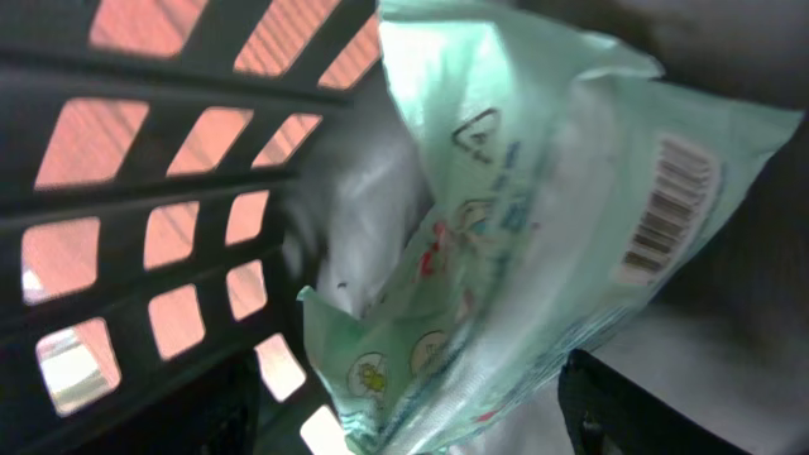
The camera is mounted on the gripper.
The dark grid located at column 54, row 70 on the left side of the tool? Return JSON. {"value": true}
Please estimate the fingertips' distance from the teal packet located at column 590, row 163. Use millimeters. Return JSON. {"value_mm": 61}
